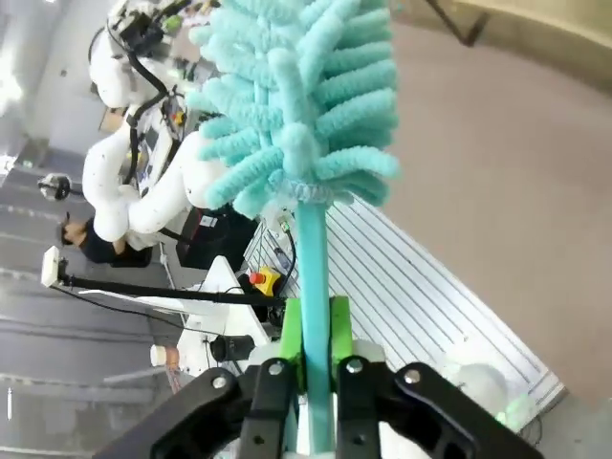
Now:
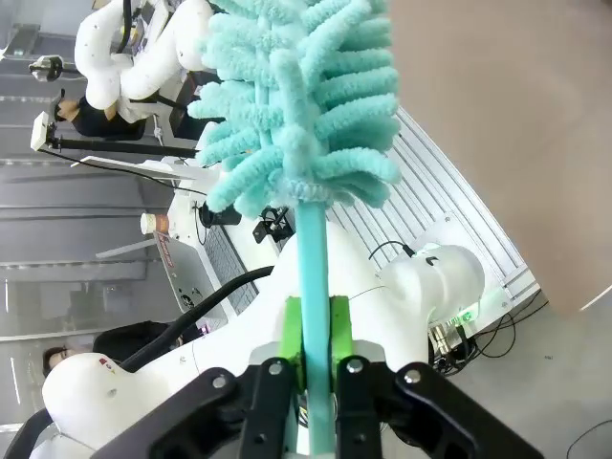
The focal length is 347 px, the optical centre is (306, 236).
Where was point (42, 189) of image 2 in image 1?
[48, 306]
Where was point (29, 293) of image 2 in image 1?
[32, 406]
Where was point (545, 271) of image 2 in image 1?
[570, 371]
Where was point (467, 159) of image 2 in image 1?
[480, 278]
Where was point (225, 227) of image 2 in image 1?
[237, 362]
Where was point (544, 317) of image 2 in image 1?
[570, 408]
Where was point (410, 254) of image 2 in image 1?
hidden
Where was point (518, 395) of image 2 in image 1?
out of view
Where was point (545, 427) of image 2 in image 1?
out of view
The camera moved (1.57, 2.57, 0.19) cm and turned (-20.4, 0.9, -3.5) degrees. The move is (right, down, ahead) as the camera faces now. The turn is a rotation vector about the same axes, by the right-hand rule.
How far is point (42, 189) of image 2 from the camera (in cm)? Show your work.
Match in image 1: (48, 306)
Lens distortion: too large to triangulate
Estimated depth ≈ 300.4 cm
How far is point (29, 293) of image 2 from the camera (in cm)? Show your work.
Match in image 1: (32, 406)
Lens distortion: too large to triangulate
Estimated depth ≈ 247.9 cm
